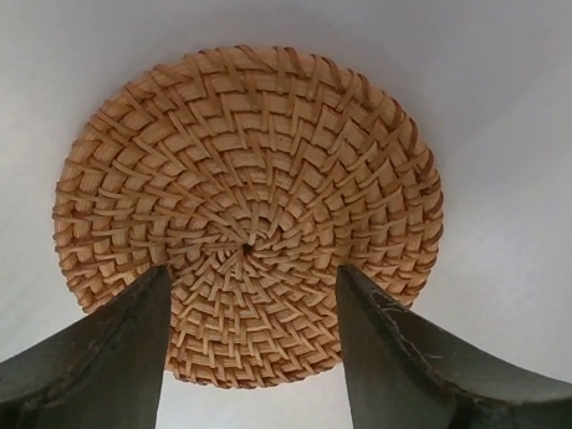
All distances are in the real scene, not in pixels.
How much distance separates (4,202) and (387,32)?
4.26 inches

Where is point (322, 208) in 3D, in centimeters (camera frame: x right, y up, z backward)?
(1.0, 0.2, -14.4)

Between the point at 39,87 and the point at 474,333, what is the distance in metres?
0.151

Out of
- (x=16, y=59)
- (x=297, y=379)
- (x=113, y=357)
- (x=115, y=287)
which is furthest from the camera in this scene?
(x=297, y=379)

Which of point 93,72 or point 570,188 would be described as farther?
point 570,188

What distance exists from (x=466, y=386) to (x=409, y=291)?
0.308 feet

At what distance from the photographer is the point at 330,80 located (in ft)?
0.427

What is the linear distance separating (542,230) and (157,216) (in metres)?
0.113

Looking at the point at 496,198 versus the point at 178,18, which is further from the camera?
the point at 496,198

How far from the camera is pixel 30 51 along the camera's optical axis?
0.401 feet

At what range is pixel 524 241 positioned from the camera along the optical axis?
16.4cm

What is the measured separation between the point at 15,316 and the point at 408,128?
126mm

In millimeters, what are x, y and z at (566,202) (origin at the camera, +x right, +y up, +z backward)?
(81, 4, -159)

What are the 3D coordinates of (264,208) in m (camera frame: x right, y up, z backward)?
(-0.006, 0.002, -0.142)

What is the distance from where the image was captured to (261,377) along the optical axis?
6.67 inches

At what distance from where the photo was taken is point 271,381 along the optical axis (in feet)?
0.559

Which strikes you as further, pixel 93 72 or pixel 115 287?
pixel 115 287

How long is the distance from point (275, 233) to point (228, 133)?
31 mm

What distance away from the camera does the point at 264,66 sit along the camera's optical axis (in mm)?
127

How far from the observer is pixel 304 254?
150 millimetres

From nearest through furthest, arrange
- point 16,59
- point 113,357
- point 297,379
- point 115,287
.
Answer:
point 113,357
point 16,59
point 115,287
point 297,379

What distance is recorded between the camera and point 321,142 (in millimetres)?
136

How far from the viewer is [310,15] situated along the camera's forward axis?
0.126 m
